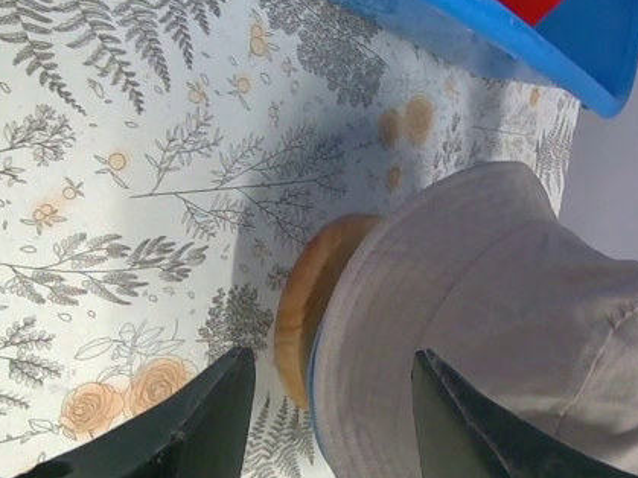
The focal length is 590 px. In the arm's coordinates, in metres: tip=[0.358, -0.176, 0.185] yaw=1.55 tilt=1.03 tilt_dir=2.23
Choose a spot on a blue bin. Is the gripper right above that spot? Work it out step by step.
Blue bin: pixel (570, 40)
Where the gripper would land: (12, 247)
Gap right in the picture ≈ 0.422 m
Gap up in the picture ≈ 0.105 m
Picture right, in the arm's axes = (cos(yaw), sin(yaw)) = (cos(1.55), sin(1.55)) = (0.021, 1.000)
Picture up, in the arm's axes = (-sin(yaw), cos(yaw)) = (-1.000, 0.021)
Move = gap right × picture right + gap up × picture up = 0.422 × (0.021, 1.000) + 0.105 × (-1.000, 0.021) = (-0.096, 0.424) m
Goal = tip + move = (0.358, -0.176) + (-0.096, 0.424) = (0.262, 0.248) m
Length of the move = √((-0.096)² + 0.424²) = 0.435 m
Lined up (within 0.02 m)? 0.435 ≥ 0.02, so no
